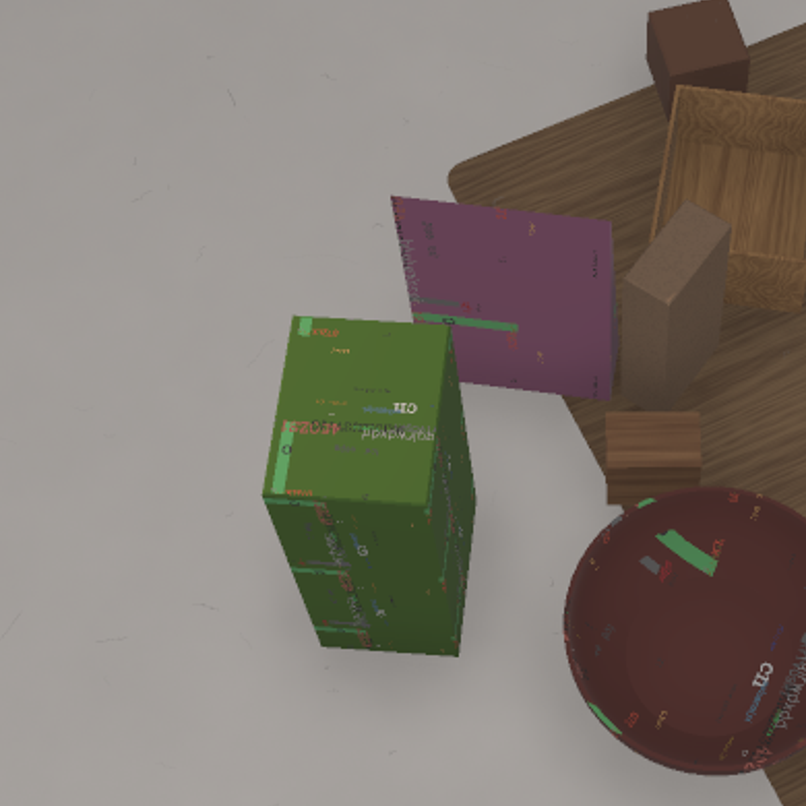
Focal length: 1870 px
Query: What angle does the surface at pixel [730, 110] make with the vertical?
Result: 0°.
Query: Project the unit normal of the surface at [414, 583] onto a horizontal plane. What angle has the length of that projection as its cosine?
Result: 0°.
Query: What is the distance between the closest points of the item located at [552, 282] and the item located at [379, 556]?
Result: 5.6 centimeters.
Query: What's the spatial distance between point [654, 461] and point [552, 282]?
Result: 8.8 centimeters.
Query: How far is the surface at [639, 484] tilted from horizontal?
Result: 90°.
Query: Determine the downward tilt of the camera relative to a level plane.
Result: 62°.
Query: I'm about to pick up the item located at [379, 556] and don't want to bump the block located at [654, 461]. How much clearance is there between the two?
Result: 5.6 centimeters.
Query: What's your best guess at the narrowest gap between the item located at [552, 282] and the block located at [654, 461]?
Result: 2.5 centimeters.
